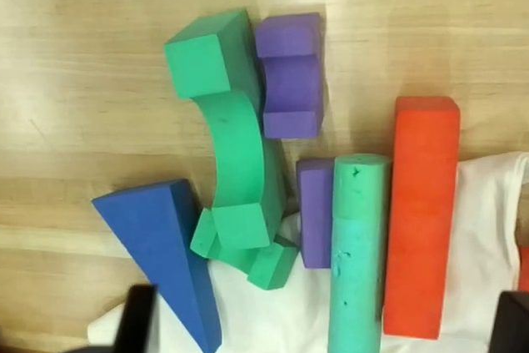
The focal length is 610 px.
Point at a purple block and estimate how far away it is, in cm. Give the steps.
Position in the image: (313, 169)
Edges: (315, 159), (315, 268)
Size in pixels = 268 - 159 = 109 px
Real size ≈ 8.2 cm
Distance = focal length · real size / size in pixels = 610 · 8.2 / 109 = 45.9 cm
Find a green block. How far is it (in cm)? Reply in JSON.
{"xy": [210, 52], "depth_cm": 36.9}
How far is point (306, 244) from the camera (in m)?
0.460
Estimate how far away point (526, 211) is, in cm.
44.9
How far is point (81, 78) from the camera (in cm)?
48.7
